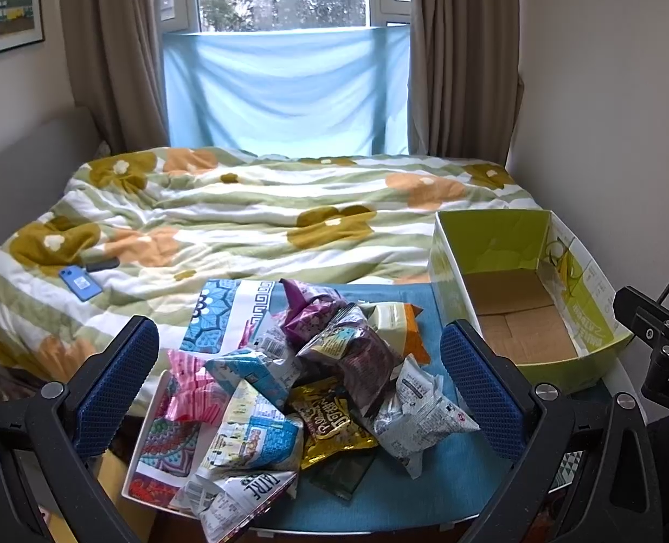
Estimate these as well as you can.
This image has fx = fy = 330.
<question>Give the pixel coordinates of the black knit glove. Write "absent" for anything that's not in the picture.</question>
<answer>absent</answer>
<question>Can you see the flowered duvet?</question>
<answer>Yes.</answer>
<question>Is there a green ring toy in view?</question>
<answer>No.</answer>
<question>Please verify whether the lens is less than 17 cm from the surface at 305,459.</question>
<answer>No.</answer>
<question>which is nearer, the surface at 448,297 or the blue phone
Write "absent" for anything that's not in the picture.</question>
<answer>The surface at 448,297.</answer>
